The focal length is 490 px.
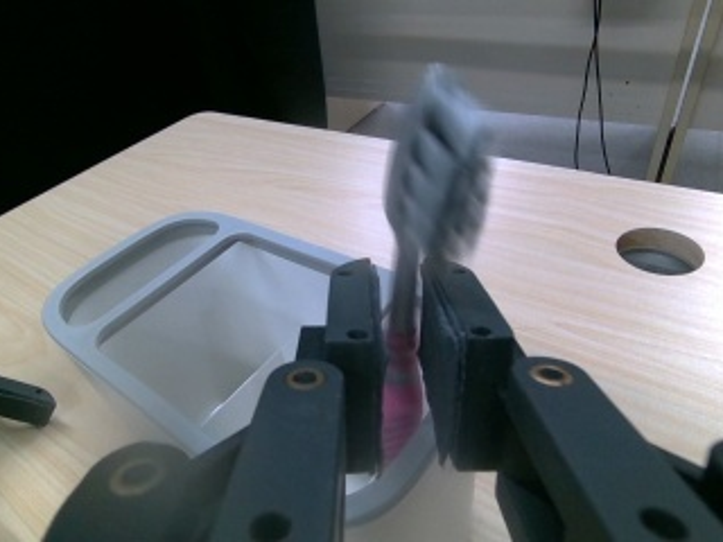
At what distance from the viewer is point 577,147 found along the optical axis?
152.0 cm

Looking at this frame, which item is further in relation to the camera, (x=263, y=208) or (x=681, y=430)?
(x=263, y=208)

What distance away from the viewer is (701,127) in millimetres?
1305

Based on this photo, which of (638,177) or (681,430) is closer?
(681,430)

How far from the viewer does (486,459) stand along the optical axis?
0.267 ft

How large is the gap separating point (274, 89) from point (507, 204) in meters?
1.159

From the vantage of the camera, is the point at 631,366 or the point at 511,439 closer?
the point at 511,439

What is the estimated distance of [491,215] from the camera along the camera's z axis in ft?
1.233

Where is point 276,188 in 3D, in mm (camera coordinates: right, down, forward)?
(-79, -76, 454)

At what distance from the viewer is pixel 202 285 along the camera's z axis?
19.4 centimetres

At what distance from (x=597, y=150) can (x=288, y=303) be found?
1534mm

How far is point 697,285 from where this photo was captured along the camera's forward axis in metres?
0.293

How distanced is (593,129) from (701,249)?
4.271ft

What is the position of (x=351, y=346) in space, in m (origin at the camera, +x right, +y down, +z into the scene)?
(-0.002, 0.012, 0.076)

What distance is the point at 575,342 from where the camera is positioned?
0.273 metres

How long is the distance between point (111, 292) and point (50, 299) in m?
0.022

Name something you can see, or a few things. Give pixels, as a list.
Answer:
- toothbrush (428, 190)

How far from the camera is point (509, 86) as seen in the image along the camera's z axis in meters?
1.494
